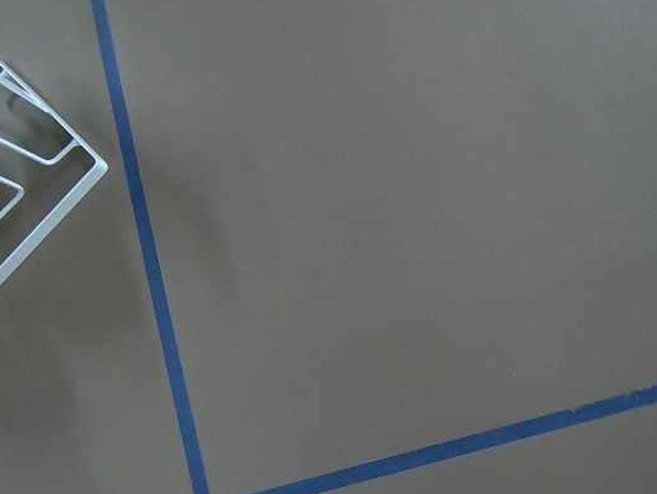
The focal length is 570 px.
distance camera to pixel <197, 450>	365 mm
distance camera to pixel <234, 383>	369 mm
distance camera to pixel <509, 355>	348 mm
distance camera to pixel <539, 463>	336 mm
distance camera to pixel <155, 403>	373 mm
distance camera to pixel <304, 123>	391 mm
